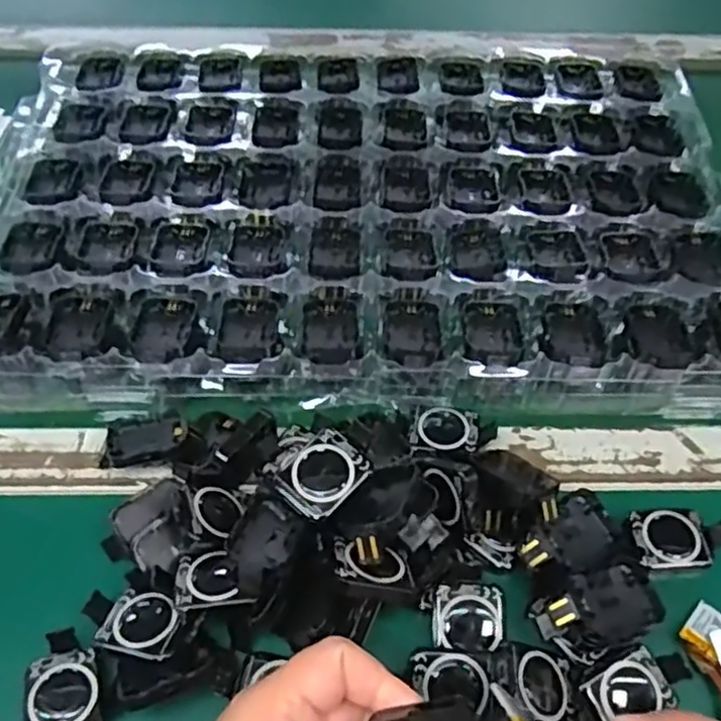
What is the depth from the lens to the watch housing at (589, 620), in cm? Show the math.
Opposite edges: (541, 635), (652, 585)
True size across the view ≈ 5.5 cm
Size in the image = √((652 - 541)² + (635 - 585)²) = 122 px
Focal length ≈ 680 px
Distance from the camera = focal length · true size / size in the image = 680 · 5.5 / 122 = 30.7 cm
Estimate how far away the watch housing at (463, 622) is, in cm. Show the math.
Opposite edges: (431, 618), (504, 618)
True size across the view ≈ 3.3 cm
Size in the image = 504 - 431 = 73 px
Distance from the camera = focal length · true size / size in the image = 680 · 3.3 / 73 = 30.7 cm
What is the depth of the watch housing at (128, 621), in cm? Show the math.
Opposite edges: (86, 615), (186, 615)
True size across the view ≈ 4.5 cm
Size in the image = 186 - 86 = 100 px
Distance from the camera = focal length · true size / size in the image = 680 · 4.5 / 100 = 30.6 cm
